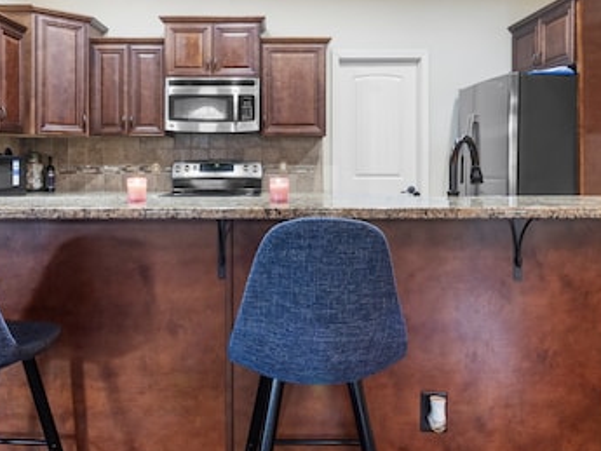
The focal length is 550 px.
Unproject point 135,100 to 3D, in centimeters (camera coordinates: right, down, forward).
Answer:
(-124, -94, 396)

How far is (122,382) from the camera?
5.60 ft

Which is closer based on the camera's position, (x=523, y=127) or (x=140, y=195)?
(x=140, y=195)

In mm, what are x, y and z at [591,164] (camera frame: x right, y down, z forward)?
(1727, -377, 3428)

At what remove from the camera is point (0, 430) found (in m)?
1.70

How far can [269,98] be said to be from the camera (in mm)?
4017

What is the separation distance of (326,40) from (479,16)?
1.35 m

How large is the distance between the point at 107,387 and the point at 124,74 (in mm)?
2852

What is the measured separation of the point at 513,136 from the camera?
3.42 m

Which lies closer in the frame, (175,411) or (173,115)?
(175,411)

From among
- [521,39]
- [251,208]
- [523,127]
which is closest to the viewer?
[251,208]

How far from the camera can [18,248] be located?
5.45ft

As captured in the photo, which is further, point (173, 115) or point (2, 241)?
point (173, 115)

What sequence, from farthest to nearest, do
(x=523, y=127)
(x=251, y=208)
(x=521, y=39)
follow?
(x=521, y=39)
(x=523, y=127)
(x=251, y=208)

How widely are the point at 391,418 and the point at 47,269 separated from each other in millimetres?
1147

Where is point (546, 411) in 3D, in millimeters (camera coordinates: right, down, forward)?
(739, 559, 1806)

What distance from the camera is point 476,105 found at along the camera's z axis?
12.8 feet

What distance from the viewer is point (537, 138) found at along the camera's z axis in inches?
133

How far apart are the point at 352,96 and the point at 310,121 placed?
1.83 feet

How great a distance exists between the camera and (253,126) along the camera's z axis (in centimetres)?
393

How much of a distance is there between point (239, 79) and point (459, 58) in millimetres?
1794

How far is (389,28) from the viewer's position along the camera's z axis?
14.3 feet

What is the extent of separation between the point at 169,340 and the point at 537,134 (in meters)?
2.62
